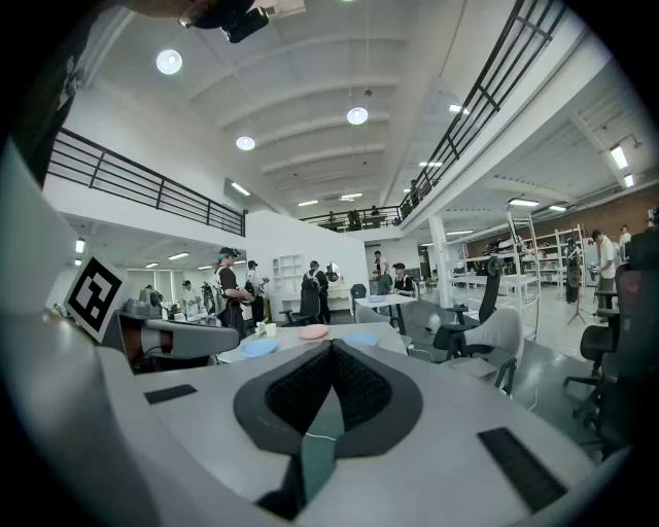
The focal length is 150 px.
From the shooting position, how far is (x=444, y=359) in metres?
1.501

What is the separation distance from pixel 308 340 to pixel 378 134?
23.574 feet

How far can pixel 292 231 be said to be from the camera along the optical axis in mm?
4804

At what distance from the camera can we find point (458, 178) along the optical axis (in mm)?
2190

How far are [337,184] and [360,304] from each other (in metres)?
7.726

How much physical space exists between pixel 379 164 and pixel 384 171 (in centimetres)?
42.5

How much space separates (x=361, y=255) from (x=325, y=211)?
18.613ft

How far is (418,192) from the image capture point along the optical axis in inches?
172.62

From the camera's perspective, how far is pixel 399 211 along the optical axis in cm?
635.2

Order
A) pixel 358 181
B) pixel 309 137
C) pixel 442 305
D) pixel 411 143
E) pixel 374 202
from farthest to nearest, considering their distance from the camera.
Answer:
pixel 374 202
pixel 358 181
pixel 309 137
pixel 411 143
pixel 442 305

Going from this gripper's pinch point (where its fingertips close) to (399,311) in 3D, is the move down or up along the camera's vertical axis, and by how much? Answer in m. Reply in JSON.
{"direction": "down", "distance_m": 0.558}

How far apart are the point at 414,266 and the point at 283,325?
6.377m

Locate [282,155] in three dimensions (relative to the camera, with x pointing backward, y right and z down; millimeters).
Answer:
(-5633, -2142, -4655)

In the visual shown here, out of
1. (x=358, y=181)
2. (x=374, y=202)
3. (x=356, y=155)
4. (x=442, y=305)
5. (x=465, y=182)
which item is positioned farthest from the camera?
(x=374, y=202)

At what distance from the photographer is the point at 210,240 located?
3.608 meters

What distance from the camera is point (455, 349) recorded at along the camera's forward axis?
3.019 ft

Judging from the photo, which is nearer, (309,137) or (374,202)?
(309,137)

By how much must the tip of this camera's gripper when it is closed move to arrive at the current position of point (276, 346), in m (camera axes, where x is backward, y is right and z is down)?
(-0.824, -0.368, 0.483)

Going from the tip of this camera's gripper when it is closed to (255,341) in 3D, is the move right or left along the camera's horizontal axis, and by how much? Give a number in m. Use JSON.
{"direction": "left", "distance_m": 0.564}

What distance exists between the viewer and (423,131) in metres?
4.070

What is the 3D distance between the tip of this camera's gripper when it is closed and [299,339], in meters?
1.116

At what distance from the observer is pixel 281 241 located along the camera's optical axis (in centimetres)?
479.6

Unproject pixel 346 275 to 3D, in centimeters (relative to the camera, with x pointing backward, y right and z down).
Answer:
(-460.8, 39.7, 29.3)

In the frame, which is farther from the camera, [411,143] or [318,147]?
[318,147]

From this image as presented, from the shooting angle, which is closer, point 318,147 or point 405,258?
point 318,147

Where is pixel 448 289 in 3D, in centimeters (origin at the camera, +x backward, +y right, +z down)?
(-327.4, 281.0, 59.1)

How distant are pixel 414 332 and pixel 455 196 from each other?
9.007 feet
